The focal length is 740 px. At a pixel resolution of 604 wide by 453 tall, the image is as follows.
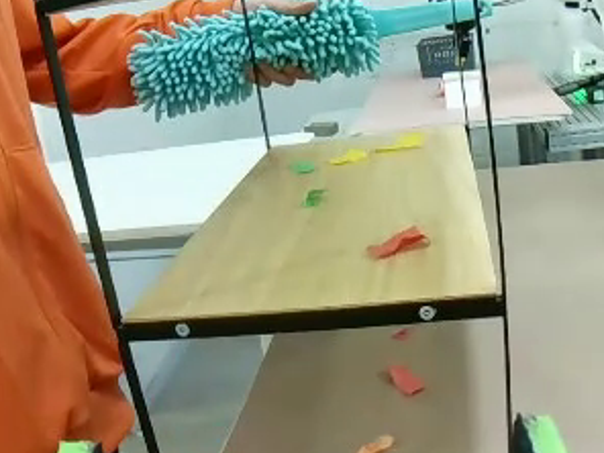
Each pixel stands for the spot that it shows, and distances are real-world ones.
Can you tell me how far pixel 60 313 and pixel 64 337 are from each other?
0.089 feet

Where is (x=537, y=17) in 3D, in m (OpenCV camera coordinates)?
(1.122, -0.981, 3.289)

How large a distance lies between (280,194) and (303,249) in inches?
4.97

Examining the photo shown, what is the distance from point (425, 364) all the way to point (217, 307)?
0.280m

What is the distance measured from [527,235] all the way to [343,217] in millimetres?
421

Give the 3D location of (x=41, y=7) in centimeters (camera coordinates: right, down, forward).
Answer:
(-12.6, -10.7, 33.4)

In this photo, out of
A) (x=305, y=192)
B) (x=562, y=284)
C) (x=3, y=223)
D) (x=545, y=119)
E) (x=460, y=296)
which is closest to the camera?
(x=460, y=296)

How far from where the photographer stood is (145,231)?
114.3 cm

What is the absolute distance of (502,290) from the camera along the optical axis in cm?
36.1

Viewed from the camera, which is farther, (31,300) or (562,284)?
(562,284)

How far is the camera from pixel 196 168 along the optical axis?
1466 millimetres

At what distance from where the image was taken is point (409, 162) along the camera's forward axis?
23.64 inches

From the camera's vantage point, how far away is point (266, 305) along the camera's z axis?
1.228 ft

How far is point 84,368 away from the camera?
0.692m

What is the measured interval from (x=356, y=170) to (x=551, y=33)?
3055mm

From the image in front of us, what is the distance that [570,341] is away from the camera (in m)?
0.601

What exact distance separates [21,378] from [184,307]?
0.909 ft

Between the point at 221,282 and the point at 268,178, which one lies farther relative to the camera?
the point at 268,178

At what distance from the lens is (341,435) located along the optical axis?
531 mm

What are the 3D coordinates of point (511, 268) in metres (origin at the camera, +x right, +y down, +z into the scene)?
(0.223, 0.044, 0.767)

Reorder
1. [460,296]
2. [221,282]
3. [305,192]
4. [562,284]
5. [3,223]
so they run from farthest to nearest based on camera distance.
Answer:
1. [562,284]
2. [3,223]
3. [305,192]
4. [221,282]
5. [460,296]

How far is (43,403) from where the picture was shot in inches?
24.26

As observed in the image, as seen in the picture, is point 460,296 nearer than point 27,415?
Yes
